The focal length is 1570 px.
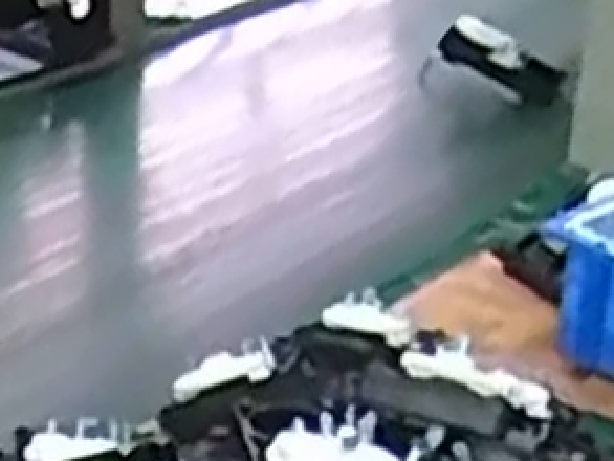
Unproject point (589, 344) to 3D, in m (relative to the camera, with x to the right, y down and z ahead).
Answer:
(0.150, 0.060, 0.864)

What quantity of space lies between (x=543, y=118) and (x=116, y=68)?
0.364 m

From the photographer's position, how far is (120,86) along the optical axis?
136.4 cm

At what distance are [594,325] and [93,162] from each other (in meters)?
0.619

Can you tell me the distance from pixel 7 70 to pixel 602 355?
64.2cm

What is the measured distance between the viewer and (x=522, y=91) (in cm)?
131.9

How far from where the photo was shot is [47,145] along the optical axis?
1.349 metres

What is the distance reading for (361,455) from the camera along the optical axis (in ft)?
1.971

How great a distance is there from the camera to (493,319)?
2.945 feet

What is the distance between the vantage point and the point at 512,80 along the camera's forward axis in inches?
52.20

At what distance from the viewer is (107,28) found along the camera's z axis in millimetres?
1351

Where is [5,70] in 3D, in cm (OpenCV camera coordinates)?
(-25.5, -13.6, 131.3)

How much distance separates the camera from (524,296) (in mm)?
929

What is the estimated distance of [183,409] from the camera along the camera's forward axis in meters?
0.679

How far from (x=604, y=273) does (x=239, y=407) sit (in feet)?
0.814

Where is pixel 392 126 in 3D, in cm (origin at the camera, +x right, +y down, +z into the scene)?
(6.7, -8.2, 124.7)
